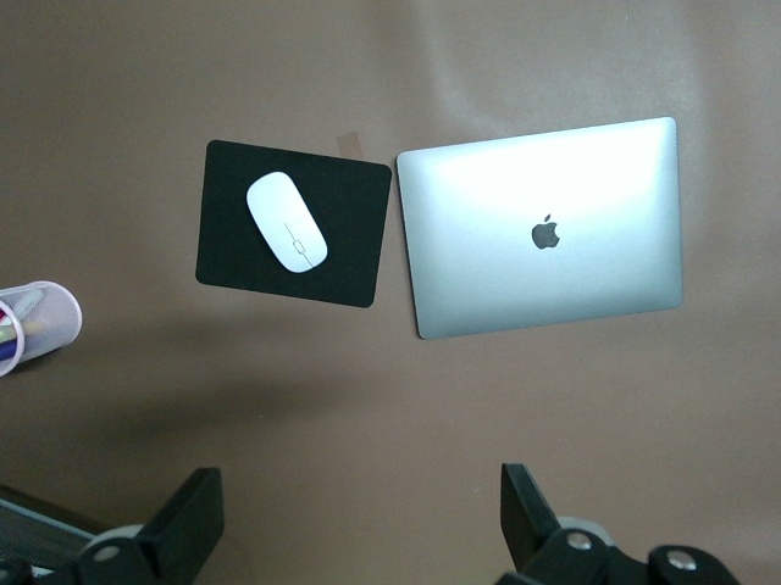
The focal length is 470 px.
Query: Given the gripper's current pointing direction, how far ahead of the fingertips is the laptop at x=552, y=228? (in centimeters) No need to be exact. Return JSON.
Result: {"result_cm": 37}
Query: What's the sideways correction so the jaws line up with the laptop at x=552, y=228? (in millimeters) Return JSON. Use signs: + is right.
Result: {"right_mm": 185}
